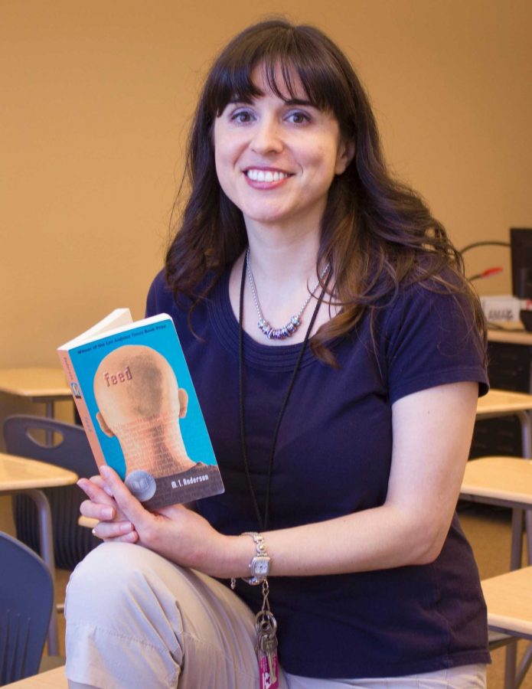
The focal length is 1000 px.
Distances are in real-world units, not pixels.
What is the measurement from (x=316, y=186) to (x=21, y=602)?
0.81 metres

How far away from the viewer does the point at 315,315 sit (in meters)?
1.61

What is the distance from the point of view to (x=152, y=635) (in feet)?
4.20

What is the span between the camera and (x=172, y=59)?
185 inches

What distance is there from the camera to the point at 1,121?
4195 millimetres

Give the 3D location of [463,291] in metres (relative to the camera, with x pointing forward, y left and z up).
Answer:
(1.51, -0.30, 0.08)

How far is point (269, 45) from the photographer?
158 centimetres

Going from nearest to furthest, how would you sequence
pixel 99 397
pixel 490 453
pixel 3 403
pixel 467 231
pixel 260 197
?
pixel 99 397
pixel 260 197
pixel 3 403
pixel 490 453
pixel 467 231

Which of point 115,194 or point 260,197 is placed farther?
point 115,194

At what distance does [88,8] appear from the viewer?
4.40m

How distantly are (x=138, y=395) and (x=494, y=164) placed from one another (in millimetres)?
5538

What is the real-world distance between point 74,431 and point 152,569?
1.58m

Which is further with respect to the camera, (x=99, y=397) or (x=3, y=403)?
(x=3, y=403)

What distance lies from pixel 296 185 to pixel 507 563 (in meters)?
3.06

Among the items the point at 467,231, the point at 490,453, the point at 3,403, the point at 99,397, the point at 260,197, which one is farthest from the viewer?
the point at 467,231

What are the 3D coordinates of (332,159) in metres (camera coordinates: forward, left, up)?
(1.62, -0.11, 0.30)

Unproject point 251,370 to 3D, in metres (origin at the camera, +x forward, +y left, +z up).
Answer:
(1.62, 0.02, -0.04)

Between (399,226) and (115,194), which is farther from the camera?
(115,194)

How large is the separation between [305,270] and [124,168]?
3.09 metres

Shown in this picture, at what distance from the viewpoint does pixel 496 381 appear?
5141 mm

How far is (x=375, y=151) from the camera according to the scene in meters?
1.67

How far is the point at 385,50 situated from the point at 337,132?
4.31 meters

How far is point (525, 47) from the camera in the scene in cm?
658
